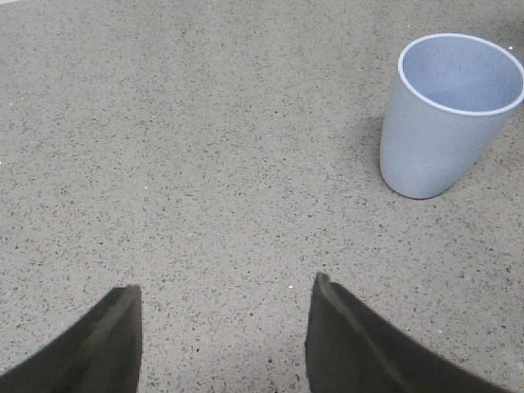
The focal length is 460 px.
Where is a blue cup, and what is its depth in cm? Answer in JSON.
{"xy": [448, 117], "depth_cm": 28.2}
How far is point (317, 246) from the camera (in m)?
0.35
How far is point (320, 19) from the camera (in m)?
0.51
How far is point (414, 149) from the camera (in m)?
0.32
